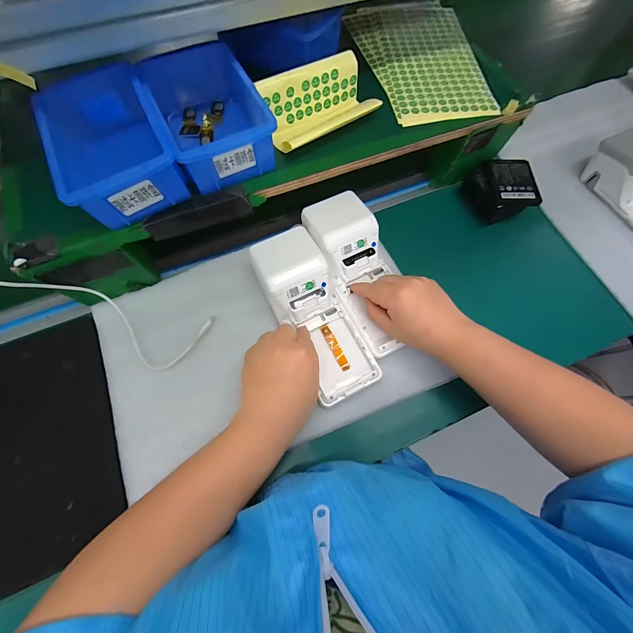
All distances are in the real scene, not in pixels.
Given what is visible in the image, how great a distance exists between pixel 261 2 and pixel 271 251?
253 millimetres

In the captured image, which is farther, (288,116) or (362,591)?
(288,116)

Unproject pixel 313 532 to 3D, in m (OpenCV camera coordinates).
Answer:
(-0.002, 0.130, 0.172)

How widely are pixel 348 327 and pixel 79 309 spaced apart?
338mm

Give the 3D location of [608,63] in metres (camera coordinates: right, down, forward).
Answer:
(0.972, -0.842, 0.954)

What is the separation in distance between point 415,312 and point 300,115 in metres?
0.256

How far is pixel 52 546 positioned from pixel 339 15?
0.631 meters

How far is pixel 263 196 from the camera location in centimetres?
31.1

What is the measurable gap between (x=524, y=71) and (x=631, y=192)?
129.8cm

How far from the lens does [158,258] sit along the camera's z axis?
395 mm

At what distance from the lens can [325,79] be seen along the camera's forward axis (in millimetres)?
312

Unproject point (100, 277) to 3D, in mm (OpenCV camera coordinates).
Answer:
(-243, -44, 323)

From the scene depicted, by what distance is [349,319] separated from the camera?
0.350m

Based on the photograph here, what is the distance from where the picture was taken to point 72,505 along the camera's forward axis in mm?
285

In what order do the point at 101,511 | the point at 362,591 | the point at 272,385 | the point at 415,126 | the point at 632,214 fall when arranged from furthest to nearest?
1. the point at 632,214
2. the point at 415,126
3. the point at 101,511
4. the point at 272,385
5. the point at 362,591

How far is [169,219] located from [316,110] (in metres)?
0.208

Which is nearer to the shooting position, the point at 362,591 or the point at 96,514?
the point at 362,591

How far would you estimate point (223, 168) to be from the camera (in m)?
0.279

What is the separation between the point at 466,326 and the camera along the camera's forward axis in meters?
0.295

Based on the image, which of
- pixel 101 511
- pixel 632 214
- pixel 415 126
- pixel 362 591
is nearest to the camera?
pixel 362 591

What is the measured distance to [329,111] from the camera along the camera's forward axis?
335mm

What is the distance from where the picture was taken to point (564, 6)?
1047 millimetres

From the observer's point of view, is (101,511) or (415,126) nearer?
(101,511)
